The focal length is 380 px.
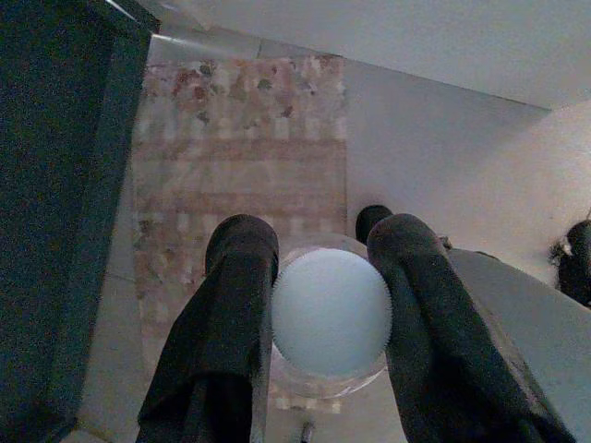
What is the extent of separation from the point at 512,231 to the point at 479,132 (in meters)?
0.165

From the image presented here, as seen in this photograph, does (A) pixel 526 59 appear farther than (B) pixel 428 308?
Yes

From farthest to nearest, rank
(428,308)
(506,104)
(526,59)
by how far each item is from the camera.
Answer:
(506,104)
(526,59)
(428,308)

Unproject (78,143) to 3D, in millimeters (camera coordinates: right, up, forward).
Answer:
(-349, 121, 588)

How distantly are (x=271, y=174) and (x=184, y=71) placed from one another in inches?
8.99

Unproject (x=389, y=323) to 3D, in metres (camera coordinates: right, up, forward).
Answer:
(0.019, -0.022, 0.080)

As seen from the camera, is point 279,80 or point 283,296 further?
point 279,80

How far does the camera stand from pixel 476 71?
48.8 cm

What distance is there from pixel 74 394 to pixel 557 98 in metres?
0.961

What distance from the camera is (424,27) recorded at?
40.9 cm

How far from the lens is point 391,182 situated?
61.1 cm

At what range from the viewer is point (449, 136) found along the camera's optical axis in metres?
0.589

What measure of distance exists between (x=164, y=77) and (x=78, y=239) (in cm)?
31.9

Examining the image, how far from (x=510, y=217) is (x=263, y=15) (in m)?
0.477

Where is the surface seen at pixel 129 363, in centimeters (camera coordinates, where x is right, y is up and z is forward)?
(-33.6, -28.1, 73.4)

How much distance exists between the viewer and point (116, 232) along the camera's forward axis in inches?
27.09

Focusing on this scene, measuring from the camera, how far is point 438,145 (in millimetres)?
593

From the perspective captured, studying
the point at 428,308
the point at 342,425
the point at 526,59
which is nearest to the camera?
the point at 428,308

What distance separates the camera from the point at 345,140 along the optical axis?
2.009 ft

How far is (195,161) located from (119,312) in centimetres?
32.9

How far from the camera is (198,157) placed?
64.9 cm

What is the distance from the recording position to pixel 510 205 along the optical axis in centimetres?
58.9

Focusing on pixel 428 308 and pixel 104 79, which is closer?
pixel 428 308
